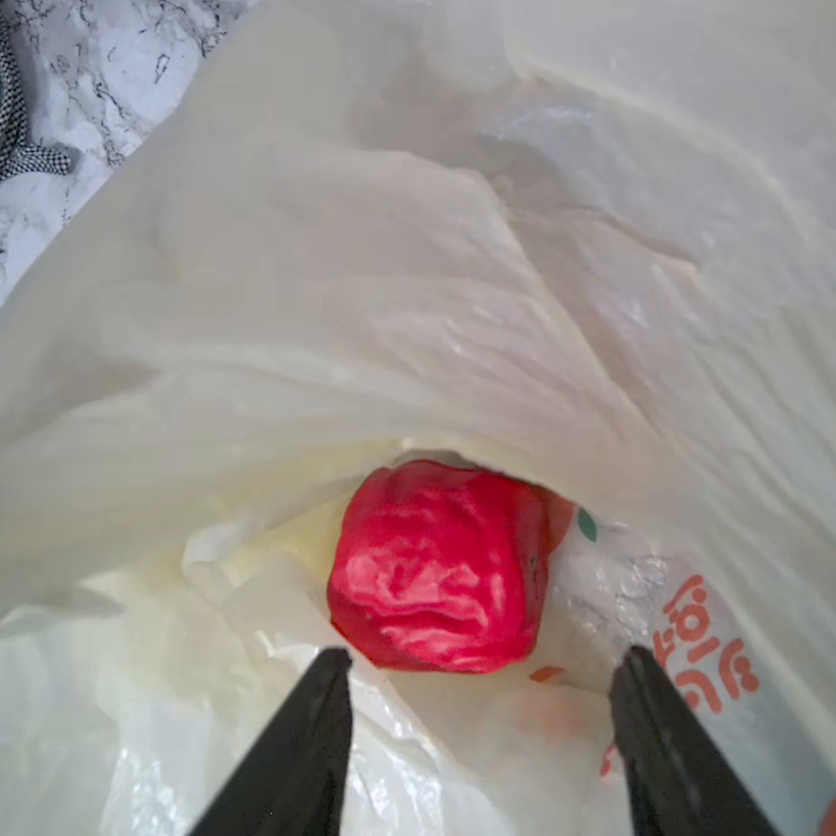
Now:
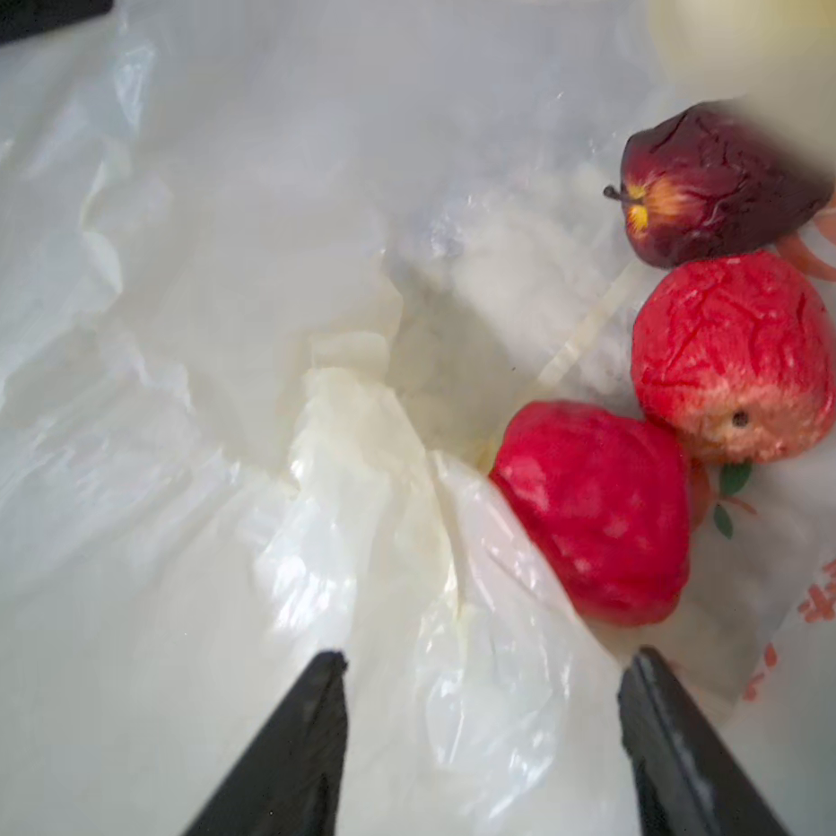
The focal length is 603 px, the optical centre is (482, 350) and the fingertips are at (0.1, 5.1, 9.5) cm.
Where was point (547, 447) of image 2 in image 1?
[382, 539]
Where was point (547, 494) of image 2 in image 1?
[388, 587]
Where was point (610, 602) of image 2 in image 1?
[462, 670]
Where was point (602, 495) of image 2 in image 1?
[440, 578]
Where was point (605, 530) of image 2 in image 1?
[449, 609]
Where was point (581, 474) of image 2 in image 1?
[418, 560]
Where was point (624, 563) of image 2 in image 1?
[468, 637]
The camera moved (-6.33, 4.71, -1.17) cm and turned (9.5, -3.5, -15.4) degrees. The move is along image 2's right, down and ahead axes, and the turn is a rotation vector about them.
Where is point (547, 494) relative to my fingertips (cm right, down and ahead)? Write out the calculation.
Match in image 1: (388, 587)
Lens distortion: small
Without the rotation = (388, 587) rotated by (-9.5, 3.5, 15.4) degrees = (342, 675)
Disparity in x = 342 - 547 = -205 px
Pixels from centre = 342 - 482 = -140 px
Depth = (focal length * move right - pixels from centre * move ahead) / disparity = (603 * (-6.33) - (-140) * (-1.17)) / (-205) = (-3816.99 - 163.8) / (-205) = -3980.79 / (-205) = 19.4 cm
Right of the camera: about 2.1 cm
Down from the camera: about 4.3 cm
Offset = (right, down, depth) - fingertips = (2.1, 4.3, 19.4) - (0.1, 5.1, 9.5) = (2.0, -0.8, 9.9) cm
If I closed now, would that point be between the fingertips? no
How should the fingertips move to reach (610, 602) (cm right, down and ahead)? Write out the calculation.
Match in image 1: (462, 670)
Lens distortion: small
Without the rotation = (462, 670) rotated by (-9.5, 3.5, 15.4) degrees = (391, 794)
Disparity in x = 391 - 610 = -219 px
Pixels from centre = 391 - 482 = -91 px
Depth = (focal length * move right - pixels from centre * move ahead) / disparity = (603 * (-6.33) - (-91) * (-1.17)) / (-219) = (-3816.99 - 106.47) / (-219) = -3923.46 / (-219) = 17.9 cm
Right of the camera: about 3.8 cm
Down from the camera: about 7.0 cm
Offset = (right, down, depth) - fingertips = (3.8, 7.0, 17.9) - (0.1, 5.1, 9.5) = (3.7, 1.9, 8.4) cm
If I closed now, would that point be between the fingertips? no
